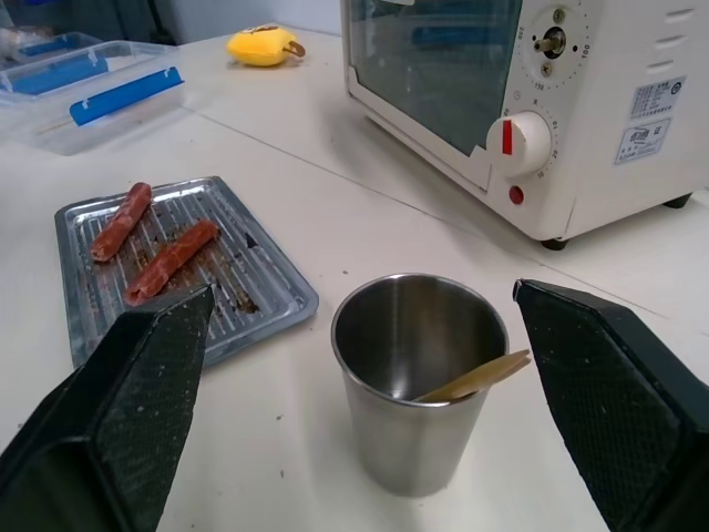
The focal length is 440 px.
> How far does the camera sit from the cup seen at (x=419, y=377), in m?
0.203
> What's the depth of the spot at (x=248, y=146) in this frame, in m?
0.481
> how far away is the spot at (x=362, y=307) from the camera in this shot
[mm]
181
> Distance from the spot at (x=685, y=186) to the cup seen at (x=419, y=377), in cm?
26.6
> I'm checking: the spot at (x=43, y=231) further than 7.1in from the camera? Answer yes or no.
Yes
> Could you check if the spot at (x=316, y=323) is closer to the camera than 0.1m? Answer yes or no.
No
